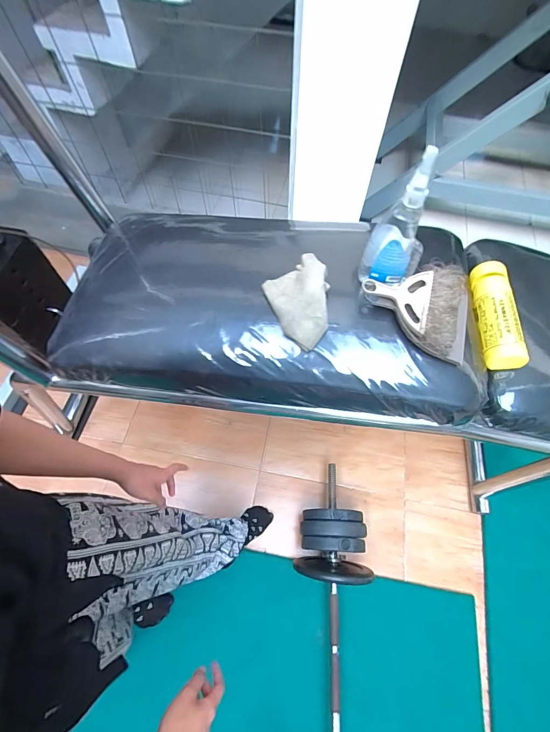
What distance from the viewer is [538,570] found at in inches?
40.73

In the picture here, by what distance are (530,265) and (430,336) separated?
1.548 feet

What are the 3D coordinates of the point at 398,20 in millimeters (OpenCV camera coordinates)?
(266, -745, 732)

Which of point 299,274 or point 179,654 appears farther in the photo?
point 179,654

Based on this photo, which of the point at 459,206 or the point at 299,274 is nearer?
the point at 299,274

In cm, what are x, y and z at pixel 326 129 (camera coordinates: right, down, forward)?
(16.8, -76.7, 110.3)

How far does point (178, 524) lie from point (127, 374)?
362 millimetres

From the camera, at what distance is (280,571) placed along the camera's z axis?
1037 mm

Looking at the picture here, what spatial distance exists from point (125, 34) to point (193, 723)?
185.6cm

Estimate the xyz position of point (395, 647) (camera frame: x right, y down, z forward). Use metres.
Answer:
(0.337, 0.786, 0.948)

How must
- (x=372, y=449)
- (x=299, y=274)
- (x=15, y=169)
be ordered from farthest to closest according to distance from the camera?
(x=15, y=169)
(x=372, y=449)
(x=299, y=274)

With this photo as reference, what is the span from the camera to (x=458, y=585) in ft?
3.340

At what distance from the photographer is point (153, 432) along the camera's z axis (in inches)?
48.01

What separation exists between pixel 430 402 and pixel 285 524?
71.6 cm

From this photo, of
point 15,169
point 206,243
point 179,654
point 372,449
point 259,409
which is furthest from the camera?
point 15,169

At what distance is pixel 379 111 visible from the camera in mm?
1005

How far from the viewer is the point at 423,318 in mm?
580

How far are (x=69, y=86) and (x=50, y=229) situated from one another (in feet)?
1.956

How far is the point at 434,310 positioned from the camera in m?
0.583

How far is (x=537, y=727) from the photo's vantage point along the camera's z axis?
0.884 m

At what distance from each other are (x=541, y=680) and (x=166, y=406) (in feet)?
4.503

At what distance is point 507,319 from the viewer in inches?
23.79
